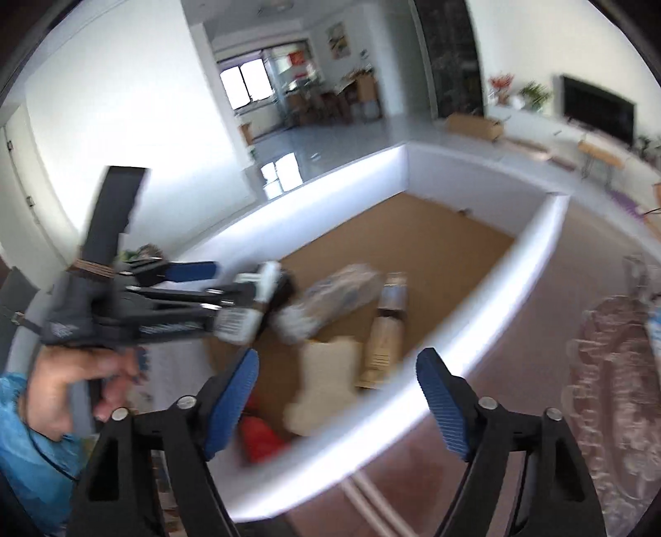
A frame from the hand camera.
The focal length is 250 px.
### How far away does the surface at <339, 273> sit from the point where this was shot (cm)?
The depth is 33.0 centimetres.

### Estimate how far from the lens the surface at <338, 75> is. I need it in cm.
Roughly 351.4 centimetres from the viewpoint.

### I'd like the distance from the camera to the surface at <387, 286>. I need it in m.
I'd say 0.291 metres.

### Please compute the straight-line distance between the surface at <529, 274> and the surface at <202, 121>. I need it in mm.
Somewhere around 2002 millimetres.

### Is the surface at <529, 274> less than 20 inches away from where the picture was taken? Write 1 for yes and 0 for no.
1

